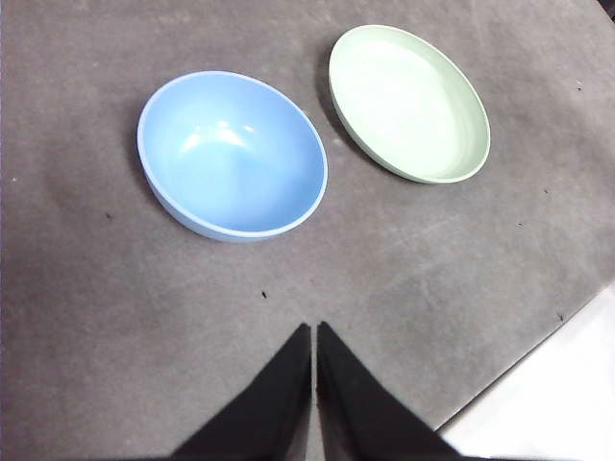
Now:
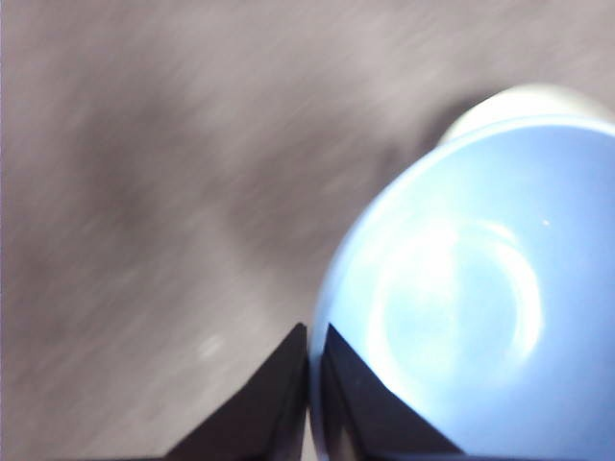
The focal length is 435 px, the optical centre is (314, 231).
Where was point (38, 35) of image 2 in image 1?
out of view
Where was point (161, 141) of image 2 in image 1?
[146, 24]
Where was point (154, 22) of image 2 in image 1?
out of view
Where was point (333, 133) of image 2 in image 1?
[265, 39]
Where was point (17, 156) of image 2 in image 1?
[46, 18]
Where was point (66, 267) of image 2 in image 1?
[82, 86]
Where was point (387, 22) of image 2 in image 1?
out of view
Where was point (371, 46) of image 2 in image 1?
out of view
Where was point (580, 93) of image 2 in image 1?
[431, 43]
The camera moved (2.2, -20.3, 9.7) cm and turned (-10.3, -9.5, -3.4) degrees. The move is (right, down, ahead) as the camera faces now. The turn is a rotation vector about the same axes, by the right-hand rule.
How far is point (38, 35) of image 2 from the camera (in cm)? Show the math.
In image 1: out of view, so can't triangulate
Depth by eye ~ 26.5 cm
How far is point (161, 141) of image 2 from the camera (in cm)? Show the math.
In image 1: (146, 24)
Lens distortion: small
Corrected for the turn = (146, 24) rotated by (10.3, 9.5, 3.4) degrees = (227, -77)
Shift in y = -77 - 141 = -218 px
Pixels from centre = -77 - 231 = -308 px
Depth = (focal length * move down - pixels from centre * move ahead) / shift = (435 * (-20.3) - (-308) * 9.7) / (-218) = (-8830.5 - (-2987.6)) / (-218) = -5842.9 / (-218) = 26.8 cm
